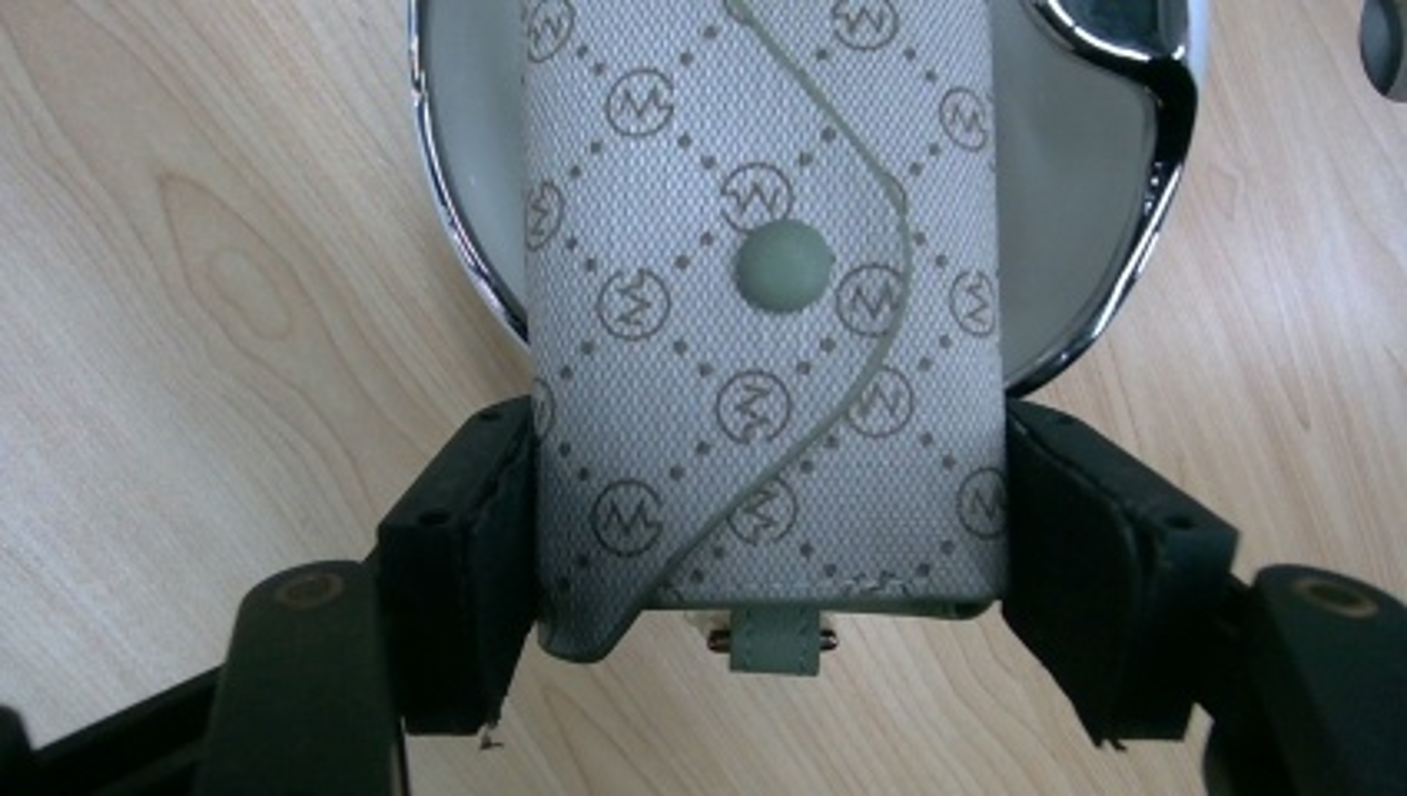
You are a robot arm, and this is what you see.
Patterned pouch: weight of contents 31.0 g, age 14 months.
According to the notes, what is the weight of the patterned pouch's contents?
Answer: 31.0 g
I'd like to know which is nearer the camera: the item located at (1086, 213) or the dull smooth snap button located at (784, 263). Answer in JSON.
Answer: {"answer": "dull smooth snap button"}
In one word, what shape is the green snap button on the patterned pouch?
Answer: Round
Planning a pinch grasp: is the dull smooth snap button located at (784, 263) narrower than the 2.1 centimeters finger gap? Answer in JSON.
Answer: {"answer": true}
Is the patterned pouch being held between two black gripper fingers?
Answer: Yes, it is
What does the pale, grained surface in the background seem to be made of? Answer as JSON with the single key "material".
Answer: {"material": "wood"}
